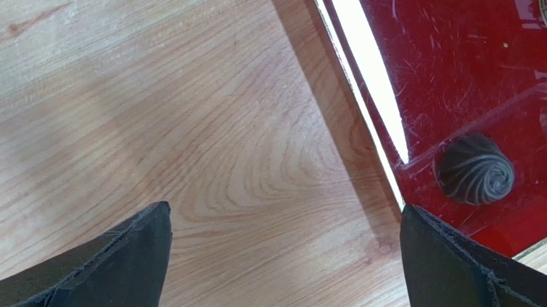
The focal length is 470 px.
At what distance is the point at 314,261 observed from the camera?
193mm

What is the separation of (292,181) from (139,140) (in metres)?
0.059

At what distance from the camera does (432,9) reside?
179mm

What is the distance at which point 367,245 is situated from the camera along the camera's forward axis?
0.197 m

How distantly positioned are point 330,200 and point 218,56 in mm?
71

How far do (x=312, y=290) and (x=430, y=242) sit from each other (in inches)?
3.58

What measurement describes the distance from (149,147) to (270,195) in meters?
0.049

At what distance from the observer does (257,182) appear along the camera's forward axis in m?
0.181

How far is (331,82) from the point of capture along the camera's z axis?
0.587 ft

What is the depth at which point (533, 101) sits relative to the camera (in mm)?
197

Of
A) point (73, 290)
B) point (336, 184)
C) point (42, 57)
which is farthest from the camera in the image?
point (336, 184)

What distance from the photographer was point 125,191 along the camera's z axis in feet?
0.560

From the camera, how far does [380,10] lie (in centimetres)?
17.4

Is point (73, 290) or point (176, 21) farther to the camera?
point (176, 21)

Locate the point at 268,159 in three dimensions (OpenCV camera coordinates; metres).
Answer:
(-0.002, 0.002, 0.180)

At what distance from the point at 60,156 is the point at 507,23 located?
177 millimetres

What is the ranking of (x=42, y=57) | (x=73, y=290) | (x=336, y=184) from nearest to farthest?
(x=73, y=290)
(x=42, y=57)
(x=336, y=184)

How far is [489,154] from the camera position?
18.3 centimetres

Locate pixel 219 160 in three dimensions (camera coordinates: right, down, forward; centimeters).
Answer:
(-2.0, 0.3, 17.6)

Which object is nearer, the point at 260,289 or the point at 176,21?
the point at 176,21

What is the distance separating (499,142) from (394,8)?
0.245ft

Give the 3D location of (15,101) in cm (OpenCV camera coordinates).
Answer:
(-8.5, -1.7, 15.7)

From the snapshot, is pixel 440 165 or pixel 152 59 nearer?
pixel 152 59
